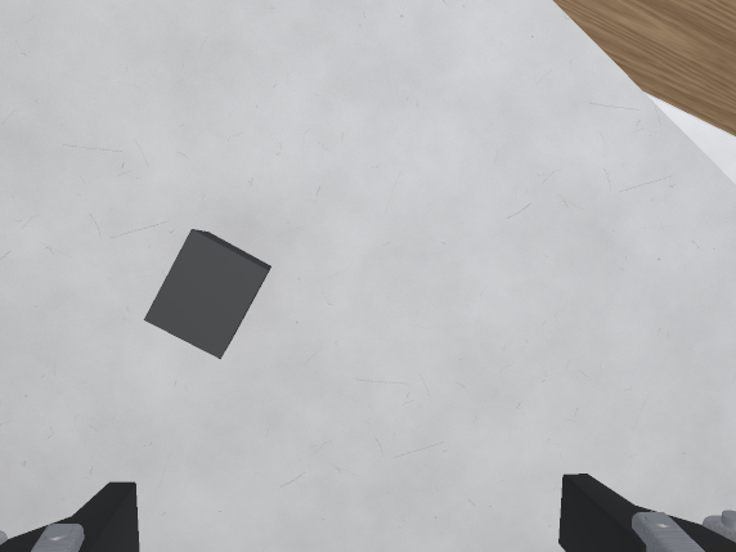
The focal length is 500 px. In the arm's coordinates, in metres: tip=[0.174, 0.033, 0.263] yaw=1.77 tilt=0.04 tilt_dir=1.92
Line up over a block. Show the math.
Block: pixel (207, 292)
Going straight down, the gripper lands at: (314, 358)
Gap right in the image ≈ -0.050 m
Gap up in the image ≈ 0.043 m
Image right, in the arm's axes = (cos(yaw), sin(yaw)) = (cos(1.77), sin(1.77)) = (-0.198, 0.980)
Image up, in the arm's axes = (-sin(yaw), cos(yaw)) = (-0.980, -0.198)
Move = gap right · image right + gap up · image up = -0.050 · (-0.198, 0.980) + 0.043 · (-0.980, -0.198) = (-0.032, -0.058) m
Goal = tip + move = (0.174, 0.033) + (-0.032, -0.058) = (0.142, -0.025) m
Distance to move = √((-0.032)² + (-0.058)²) = 0.066 m
Already lined up (within 0.02 m)? 0.066 ≥ 0.02, so no
